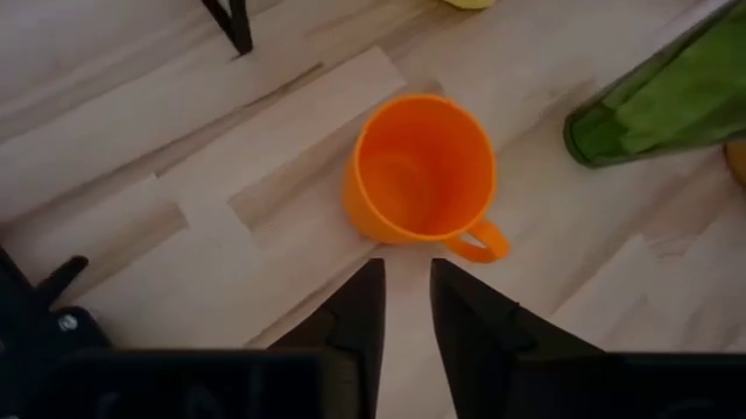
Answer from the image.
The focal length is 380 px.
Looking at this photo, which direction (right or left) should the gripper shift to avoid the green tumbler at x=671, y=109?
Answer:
left
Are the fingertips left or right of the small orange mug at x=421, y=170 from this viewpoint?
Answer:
left
